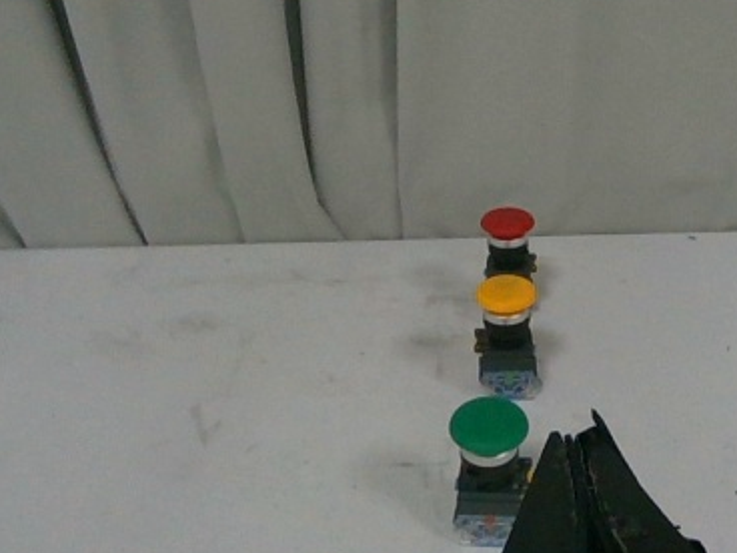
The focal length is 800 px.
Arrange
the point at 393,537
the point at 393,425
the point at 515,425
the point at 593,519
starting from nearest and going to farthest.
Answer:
the point at 593,519 → the point at 515,425 → the point at 393,537 → the point at 393,425

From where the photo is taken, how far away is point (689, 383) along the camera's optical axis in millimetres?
495

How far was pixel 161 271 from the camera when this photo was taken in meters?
0.689

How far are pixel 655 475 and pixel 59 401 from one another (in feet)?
1.259

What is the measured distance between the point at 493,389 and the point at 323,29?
283 mm

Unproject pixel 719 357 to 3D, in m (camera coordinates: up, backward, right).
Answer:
(-0.055, -0.515, 0.238)

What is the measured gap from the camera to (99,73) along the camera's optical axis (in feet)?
2.023

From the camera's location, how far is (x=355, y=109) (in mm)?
615

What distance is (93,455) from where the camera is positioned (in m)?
0.507

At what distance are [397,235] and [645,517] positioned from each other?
0.618 m

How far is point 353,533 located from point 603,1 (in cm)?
39.1

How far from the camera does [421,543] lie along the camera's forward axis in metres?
0.416

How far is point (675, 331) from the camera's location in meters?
0.544

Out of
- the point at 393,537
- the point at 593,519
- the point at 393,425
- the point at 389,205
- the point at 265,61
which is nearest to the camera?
the point at 593,519

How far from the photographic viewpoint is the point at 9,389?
1.878 ft

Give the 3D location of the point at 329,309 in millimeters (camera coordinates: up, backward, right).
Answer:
(-25, -616, -28)

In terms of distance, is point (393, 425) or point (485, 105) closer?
point (393, 425)

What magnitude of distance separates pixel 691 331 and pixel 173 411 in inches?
13.99

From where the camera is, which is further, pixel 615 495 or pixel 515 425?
pixel 515 425

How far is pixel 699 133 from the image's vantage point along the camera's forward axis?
23.33 inches

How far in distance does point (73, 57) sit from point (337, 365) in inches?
12.36

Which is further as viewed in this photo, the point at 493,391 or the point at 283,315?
the point at 283,315

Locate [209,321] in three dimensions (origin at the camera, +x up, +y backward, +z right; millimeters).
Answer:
(-33, -617, -117)
